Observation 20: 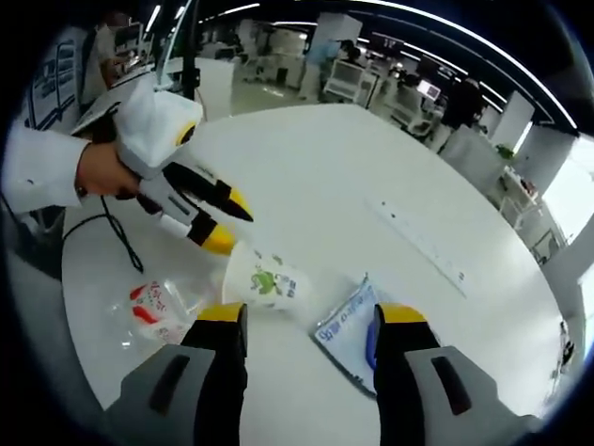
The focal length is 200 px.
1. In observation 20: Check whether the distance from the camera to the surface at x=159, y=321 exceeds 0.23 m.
Nope.
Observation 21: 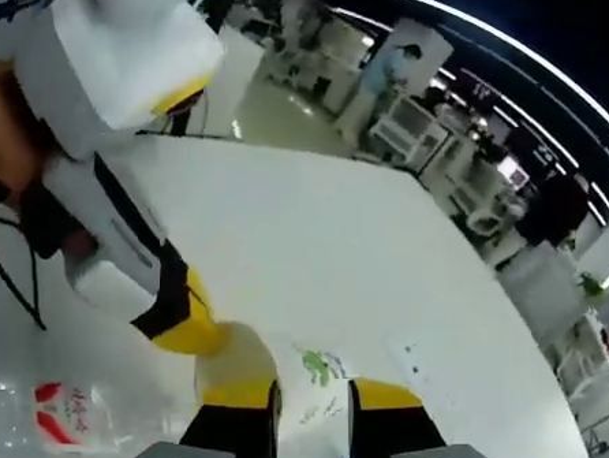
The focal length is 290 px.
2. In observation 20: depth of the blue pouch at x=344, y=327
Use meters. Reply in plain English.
I'd say 0.21 m.
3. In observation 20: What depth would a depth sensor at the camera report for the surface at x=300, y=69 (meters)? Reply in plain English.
I'd estimate 3.16 m.
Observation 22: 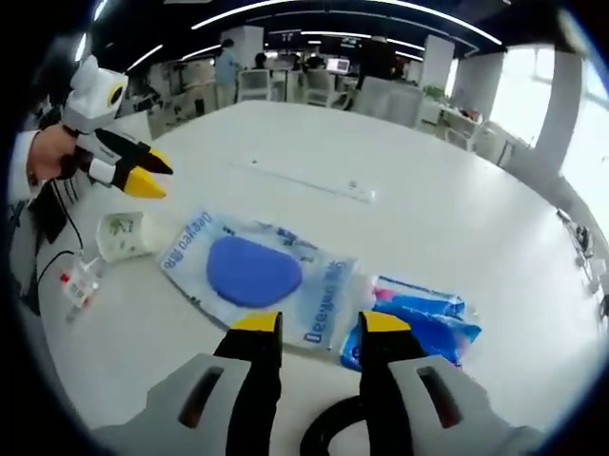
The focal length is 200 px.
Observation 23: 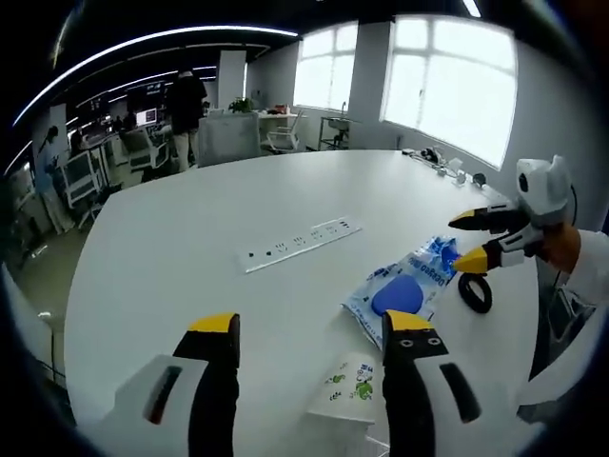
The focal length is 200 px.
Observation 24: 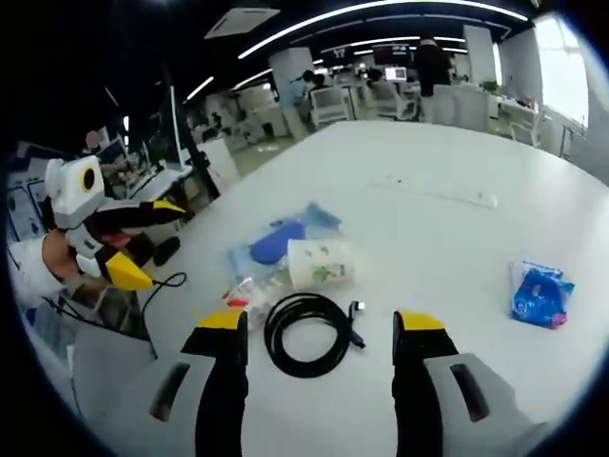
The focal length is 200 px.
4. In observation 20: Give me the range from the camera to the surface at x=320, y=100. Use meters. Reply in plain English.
Roughly 2.86 m.
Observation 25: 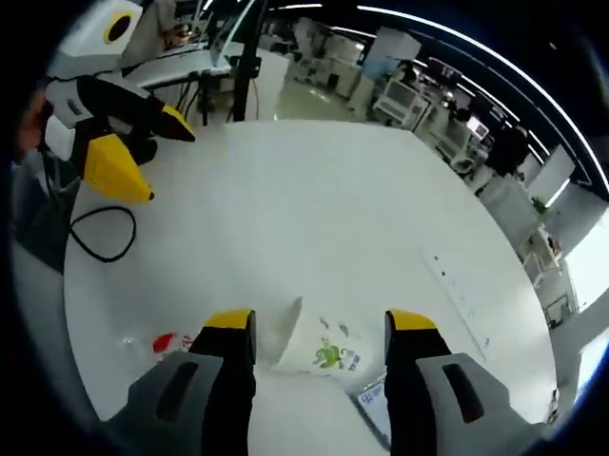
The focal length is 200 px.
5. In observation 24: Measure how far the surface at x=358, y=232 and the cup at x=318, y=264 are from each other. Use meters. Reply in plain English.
That's roughly 0.13 m.
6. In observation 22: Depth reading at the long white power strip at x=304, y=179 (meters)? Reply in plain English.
The depth is 0.34 m.
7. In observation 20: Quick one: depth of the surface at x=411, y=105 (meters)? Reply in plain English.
It's 1.91 m away.
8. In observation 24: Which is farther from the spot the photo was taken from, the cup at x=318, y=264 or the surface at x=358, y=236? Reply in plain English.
The surface at x=358, y=236, I'd say.
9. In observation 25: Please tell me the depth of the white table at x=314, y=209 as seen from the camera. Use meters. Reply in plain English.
The depth is 0.31 m.
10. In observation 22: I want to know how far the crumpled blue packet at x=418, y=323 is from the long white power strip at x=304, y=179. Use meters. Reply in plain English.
Approximately 0.28 m.
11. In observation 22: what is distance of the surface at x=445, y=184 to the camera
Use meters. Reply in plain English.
0.39 m from the camera.
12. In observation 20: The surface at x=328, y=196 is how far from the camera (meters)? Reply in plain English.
It's 0.36 m away.
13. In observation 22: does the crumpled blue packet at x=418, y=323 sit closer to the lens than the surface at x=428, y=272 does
Yep.
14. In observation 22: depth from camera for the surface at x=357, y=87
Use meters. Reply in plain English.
2.16 m from the camera.
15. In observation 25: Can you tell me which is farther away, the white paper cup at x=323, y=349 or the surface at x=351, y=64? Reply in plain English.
The surface at x=351, y=64 is the more distant one.
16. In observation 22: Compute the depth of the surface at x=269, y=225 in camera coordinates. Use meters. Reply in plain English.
Maybe 0.25 m.
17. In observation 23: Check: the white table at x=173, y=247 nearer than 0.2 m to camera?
Nope.
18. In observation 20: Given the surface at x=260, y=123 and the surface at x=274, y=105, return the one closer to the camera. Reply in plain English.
Looks like the surface at x=260, y=123.
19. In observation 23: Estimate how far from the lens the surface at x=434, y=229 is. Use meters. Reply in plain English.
0.51 m, roughly.
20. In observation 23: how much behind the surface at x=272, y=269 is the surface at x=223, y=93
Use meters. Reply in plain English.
Depth difference is 3.89 m.
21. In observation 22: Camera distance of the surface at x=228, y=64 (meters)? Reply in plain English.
The camera is 2.34 m from the surface at x=228, y=64.
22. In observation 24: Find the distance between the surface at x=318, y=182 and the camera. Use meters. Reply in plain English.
Roughly 0.52 m from the viewpoint.
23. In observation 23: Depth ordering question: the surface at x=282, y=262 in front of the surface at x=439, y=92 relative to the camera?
Yep.
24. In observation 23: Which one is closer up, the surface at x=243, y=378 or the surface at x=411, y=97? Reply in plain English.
The surface at x=243, y=378 is the nearer one.
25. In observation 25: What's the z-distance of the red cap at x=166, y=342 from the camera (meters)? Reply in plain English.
The camera is 0.10 m from the red cap at x=166, y=342.
